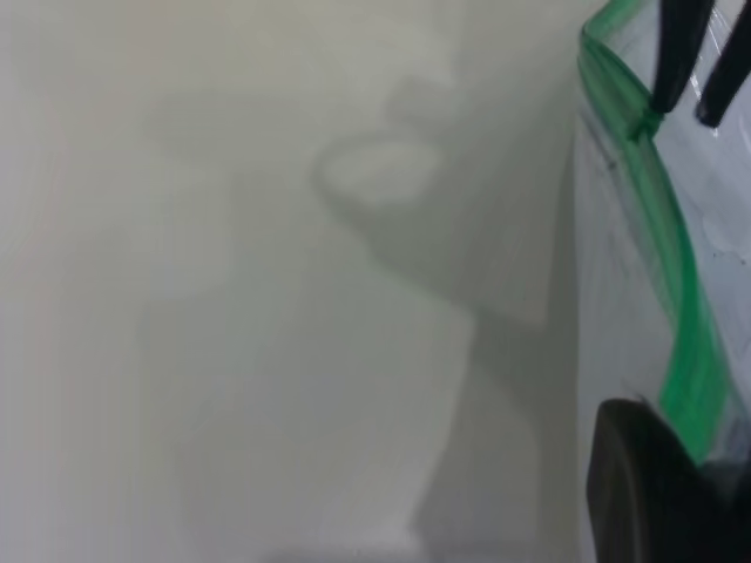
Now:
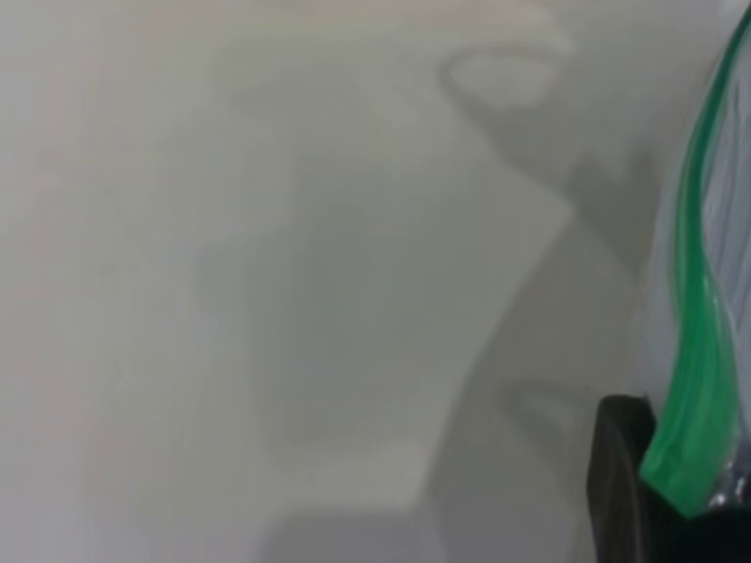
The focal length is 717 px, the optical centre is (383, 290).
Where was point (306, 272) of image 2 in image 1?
[176, 411]
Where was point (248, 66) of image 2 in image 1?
[99, 182]
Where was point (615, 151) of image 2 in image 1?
[503, 242]
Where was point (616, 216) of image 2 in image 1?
[511, 312]
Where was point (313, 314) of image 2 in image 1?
[186, 461]
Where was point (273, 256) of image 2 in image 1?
[137, 396]
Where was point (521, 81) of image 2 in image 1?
[399, 174]
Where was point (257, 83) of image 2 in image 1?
[111, 200]
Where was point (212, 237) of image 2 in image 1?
[65, 382]
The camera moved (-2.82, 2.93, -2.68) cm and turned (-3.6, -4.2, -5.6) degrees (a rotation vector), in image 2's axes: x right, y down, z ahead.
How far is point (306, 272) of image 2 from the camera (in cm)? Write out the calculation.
Same point in image 1: (176, 411)
Lens distortion: small
With the camera's turn undone = (176, 411) rotated by (3.6, 4.2, 5.6) degrees = (225, 346)
Shift in x = 225 - 306 = -81 px
Pixels from centre = 225 - 383 = -158 px
Depth = (focal length * move right - pixels from centre * move ahead) / shift = (717 * (-2.82) - (-158) * (-2.68)) / (-81) = (-2021.94 - 423.44) / (-81) = -2445.38 / (-81) = 30.2 cm
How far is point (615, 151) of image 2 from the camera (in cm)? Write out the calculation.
Same point in image 1: (503, 242)
Lens distortion: small
With the camera's turn undone = (503, 242) rotated by (3.6, 4.2, 5.6) degrees = (565, 210)
Shift in y = 210 - 151 = 59 px
Pixels from centre = 210 - 290 = -80 px
Depth = (focal length * move down - pixels from centre * move ahead) / shift = (717 * 2.93 - (-80) * (-2.68)) / 59 = (2100.81 - 214.4) / 59 = 1886.41 / 59 = 32.0 cm
